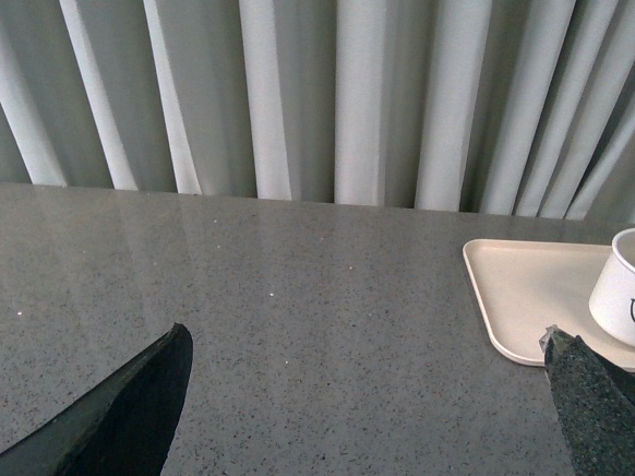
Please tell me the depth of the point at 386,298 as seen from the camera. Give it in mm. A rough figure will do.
493
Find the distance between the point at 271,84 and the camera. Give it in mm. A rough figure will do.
604
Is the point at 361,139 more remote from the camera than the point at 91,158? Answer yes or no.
no
